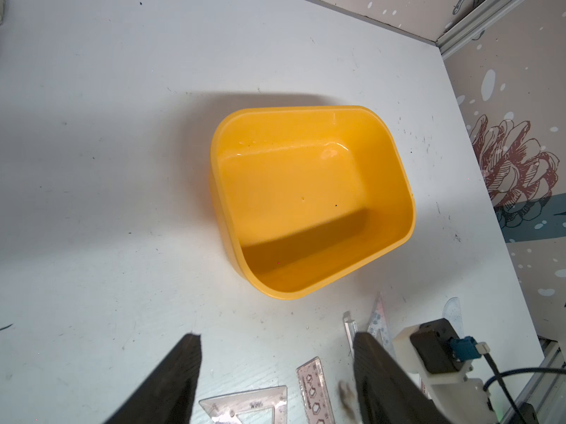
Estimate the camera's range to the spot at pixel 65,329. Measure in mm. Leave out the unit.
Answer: 177
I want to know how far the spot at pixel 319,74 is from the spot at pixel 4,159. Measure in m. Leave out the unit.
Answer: 0.373
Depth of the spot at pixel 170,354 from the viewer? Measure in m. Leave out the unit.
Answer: 0.079
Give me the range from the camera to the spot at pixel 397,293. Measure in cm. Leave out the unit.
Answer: 35.2
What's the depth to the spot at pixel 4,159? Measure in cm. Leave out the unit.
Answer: 17.9
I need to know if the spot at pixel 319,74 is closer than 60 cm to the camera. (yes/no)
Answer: Yes
